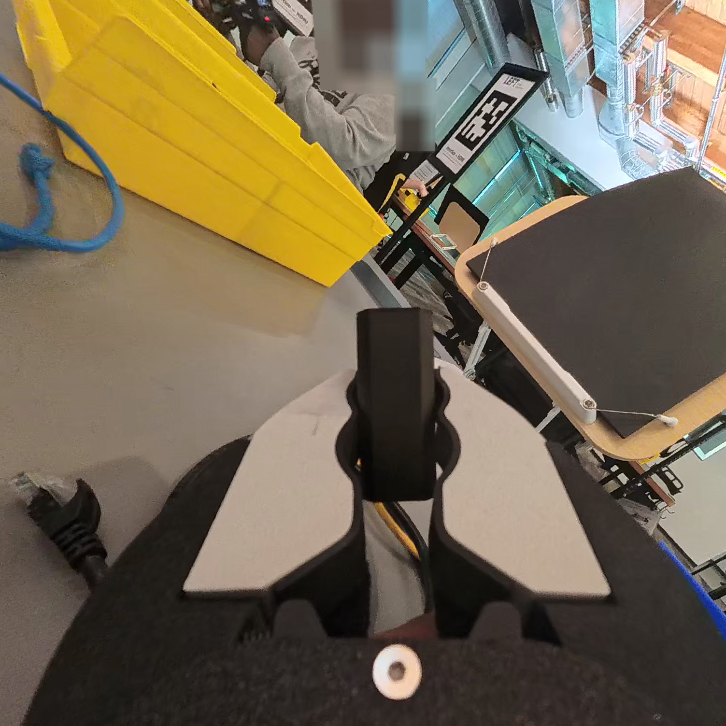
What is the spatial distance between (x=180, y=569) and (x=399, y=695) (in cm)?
4.1

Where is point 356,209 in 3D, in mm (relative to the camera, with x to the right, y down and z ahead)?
(-2, -154, 426)

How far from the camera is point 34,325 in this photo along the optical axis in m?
0.19

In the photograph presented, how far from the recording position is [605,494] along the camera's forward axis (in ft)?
0.24

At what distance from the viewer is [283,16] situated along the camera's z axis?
1.59 metres

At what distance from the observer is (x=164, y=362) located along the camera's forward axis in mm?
228

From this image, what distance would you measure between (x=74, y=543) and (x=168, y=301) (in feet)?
0.59

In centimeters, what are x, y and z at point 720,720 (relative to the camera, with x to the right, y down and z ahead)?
(4.5, 4.5, 3.9)

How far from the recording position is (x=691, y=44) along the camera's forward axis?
341.7 cm

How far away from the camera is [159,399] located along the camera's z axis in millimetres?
205

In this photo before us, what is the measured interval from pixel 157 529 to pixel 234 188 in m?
0.34

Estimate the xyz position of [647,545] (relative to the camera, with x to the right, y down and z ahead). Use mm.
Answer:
(51, 33, 61)

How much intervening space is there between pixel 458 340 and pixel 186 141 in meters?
3.12

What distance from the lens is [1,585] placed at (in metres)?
0.12

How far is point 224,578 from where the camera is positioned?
6.3 centimetres

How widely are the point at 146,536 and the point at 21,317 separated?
0.17 metres

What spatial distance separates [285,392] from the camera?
0.28 m

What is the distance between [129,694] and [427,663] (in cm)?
3.9
